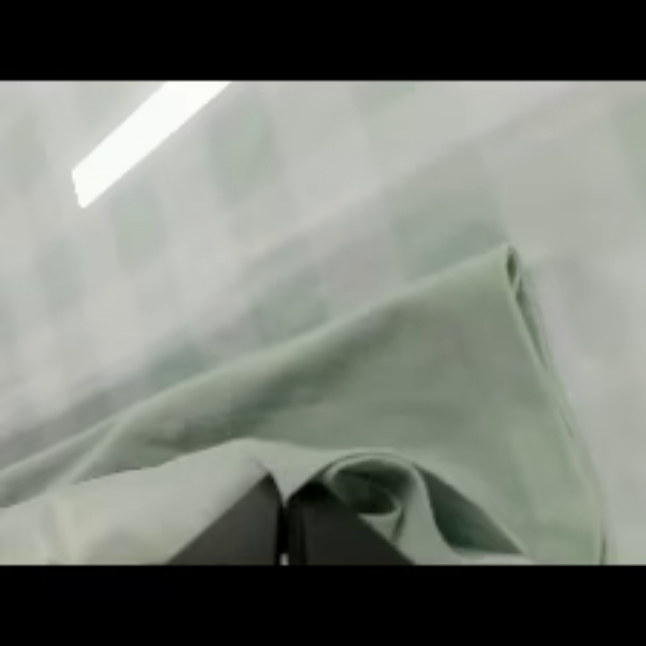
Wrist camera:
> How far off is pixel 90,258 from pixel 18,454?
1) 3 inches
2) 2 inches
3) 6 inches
3) 6 inches
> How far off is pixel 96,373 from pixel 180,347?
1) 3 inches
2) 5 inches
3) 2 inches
1) 3 inches
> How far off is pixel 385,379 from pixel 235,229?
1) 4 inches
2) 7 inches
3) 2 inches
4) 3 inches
1) 4 inches
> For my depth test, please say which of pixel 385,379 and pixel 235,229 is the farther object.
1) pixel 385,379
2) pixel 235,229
2) pixel 235,229
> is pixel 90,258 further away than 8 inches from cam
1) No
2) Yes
2) Yes
